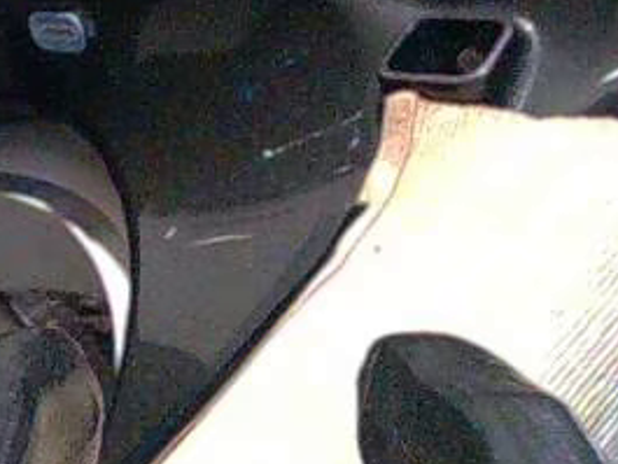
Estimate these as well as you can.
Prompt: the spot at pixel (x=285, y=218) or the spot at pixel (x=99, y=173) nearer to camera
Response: spot at pixel (x=285, y=218)

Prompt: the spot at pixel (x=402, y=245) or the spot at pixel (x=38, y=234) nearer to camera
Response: spot at pixel (x=402, y=245)

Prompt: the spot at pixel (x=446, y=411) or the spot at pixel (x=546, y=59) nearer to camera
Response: spot at pixel (x=446, y=411)

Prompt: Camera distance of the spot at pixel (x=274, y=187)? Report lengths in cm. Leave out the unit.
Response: 27.4

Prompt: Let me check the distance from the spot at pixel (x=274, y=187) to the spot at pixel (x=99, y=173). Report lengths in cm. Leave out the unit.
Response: 15.0

